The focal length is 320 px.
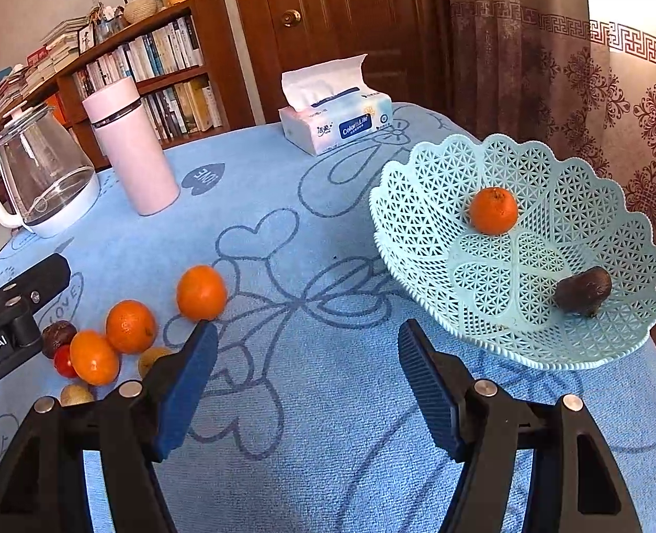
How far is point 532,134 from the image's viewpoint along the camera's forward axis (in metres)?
0.698

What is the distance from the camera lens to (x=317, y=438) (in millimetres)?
152

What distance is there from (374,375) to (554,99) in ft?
2.776

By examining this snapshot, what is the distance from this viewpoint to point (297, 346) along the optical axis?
19.5cm

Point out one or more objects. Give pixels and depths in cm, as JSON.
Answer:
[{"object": "basket", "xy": [414, 235], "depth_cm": 22.1}]

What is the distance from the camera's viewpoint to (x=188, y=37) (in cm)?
86.5

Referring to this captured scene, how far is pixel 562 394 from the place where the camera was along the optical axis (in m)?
0.138

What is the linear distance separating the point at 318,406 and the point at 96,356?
15.1 centimetres

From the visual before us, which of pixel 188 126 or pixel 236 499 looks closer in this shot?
pixel 236 499

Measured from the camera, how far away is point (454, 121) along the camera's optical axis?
3.194 ft

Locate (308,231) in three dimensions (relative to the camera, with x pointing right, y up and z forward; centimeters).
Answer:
(-1.6, 2.9, 27.0)

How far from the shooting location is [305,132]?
0.357m

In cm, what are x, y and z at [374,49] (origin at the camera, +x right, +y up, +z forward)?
(19.2, 80.9, 100.6)

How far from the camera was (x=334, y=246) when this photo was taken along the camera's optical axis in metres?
0.254

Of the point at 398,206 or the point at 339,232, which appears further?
the point at 339,232

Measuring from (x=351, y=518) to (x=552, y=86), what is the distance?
92.0 cm

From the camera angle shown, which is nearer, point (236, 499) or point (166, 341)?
point (236, 499)

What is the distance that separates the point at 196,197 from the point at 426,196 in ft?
0.827
